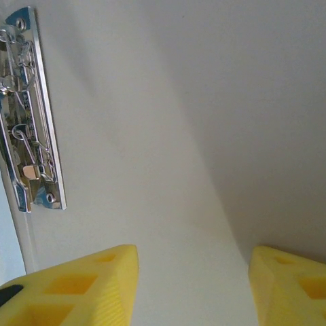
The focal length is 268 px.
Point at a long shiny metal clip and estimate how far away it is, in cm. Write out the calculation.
Location: (25, 115)
Edges: (4, 20), (34, 204)
Size in pixels = √((34 − 4)² + (204 − 20)²) = 186 px
True size ≈ 10.0 cm
Distance from the camera = focal length × true size ÷ size in pixels = 268 × 10.0 ÷ 186 = 14.4 cm
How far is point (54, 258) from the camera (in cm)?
16.2
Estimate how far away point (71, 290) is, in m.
0.07
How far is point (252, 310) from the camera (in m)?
0.10
